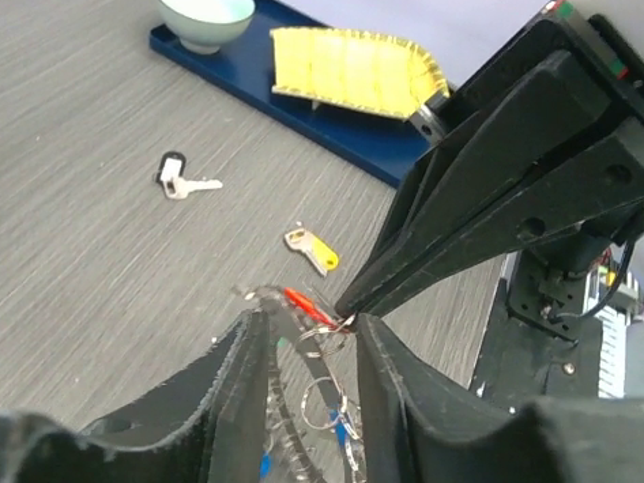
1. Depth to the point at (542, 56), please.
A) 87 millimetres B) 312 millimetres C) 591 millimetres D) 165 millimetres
D
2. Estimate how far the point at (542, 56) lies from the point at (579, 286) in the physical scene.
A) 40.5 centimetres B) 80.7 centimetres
A
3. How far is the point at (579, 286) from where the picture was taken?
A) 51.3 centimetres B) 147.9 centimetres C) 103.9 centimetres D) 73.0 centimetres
A
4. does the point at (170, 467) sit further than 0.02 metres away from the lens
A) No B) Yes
B
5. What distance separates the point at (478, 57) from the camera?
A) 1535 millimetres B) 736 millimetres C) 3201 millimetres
B
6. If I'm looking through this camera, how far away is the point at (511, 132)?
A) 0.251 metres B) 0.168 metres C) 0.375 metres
B
